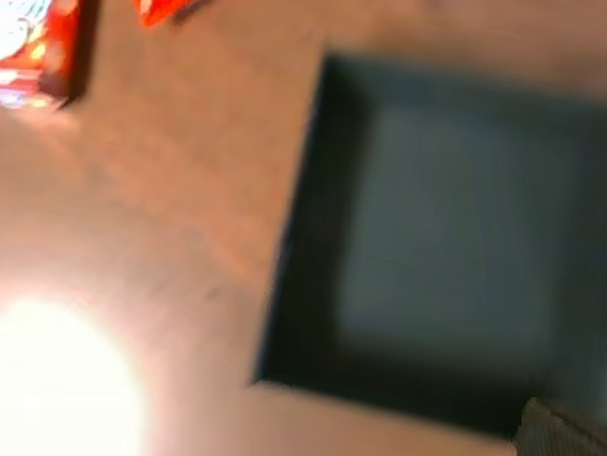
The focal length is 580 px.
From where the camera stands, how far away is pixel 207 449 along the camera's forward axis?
0.38 meters

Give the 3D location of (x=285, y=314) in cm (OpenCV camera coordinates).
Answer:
(-1.3, 5.9, 39.4)

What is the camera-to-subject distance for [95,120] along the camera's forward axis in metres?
0.41

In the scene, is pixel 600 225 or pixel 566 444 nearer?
pixel 566 444

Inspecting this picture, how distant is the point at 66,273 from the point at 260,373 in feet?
0.51

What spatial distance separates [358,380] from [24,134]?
29.8 centimetres

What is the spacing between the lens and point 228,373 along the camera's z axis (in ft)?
1.28

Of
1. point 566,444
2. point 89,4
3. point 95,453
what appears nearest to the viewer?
point 566,444

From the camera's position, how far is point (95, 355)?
15.36 inches

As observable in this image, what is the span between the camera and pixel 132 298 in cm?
39.5

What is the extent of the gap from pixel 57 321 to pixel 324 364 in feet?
0.62

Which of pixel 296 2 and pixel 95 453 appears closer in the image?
pixel 95 453

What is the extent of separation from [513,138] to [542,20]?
87 millimetres

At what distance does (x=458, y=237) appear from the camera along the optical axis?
401 millimetres

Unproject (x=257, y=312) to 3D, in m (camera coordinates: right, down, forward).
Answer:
(-0.033, 0.058, 0.394)

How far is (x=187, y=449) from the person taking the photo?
383mm

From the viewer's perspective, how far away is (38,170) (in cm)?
40.5

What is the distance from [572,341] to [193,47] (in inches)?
12.78

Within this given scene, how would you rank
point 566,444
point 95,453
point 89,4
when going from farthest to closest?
point 89,4 → point 95,453 → point 566,444

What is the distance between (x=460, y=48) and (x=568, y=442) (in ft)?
1.22

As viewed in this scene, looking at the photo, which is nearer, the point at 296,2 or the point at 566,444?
the point at 566,444

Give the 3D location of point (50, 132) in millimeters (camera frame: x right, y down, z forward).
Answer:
(-187, -71, 409)

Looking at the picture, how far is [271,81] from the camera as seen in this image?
1.358 feet
